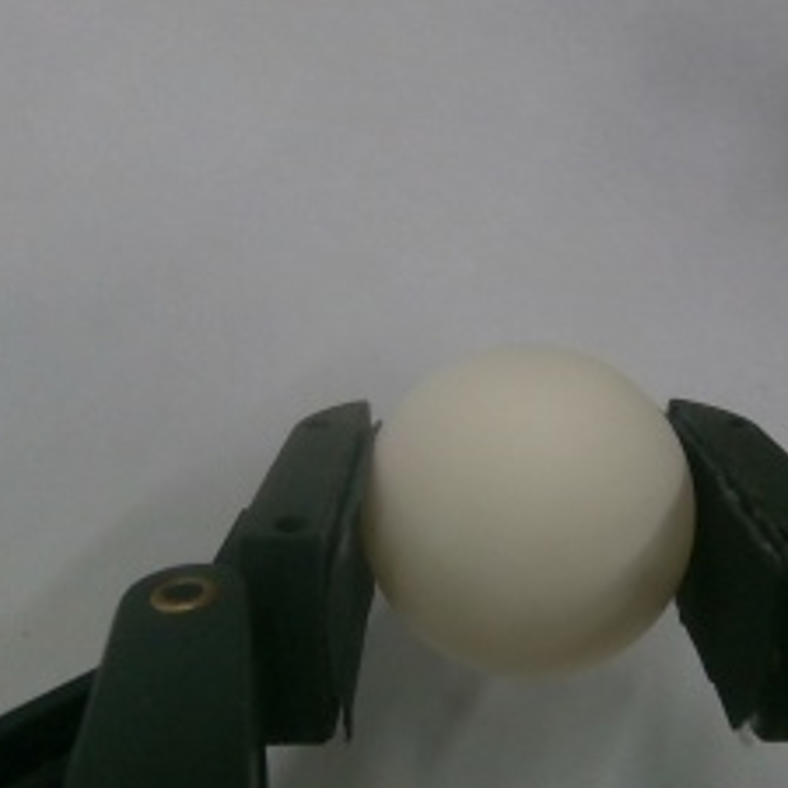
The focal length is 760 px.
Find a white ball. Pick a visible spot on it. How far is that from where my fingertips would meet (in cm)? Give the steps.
Where the fingertips would meet: pixel (510, 467), depth ≈ 11.4 cm
White ball: pixel (530, 481), depth ≈ 6.9 cm
Forward = object depth − fingertip depth = 6.9 − 11.4 = -4.5 cm
Right of the fingertips ≈ -0.2 cm
Down from the fingertips ≈ -0.2 cm
Straight-line distance = √(forward² + right² + down²) = √((-4.5)² + (-0.2)² + (-0.2)²) = 4.5 cm
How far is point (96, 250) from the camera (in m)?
0.150
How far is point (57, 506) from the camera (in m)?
0.121
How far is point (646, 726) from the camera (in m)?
0.121
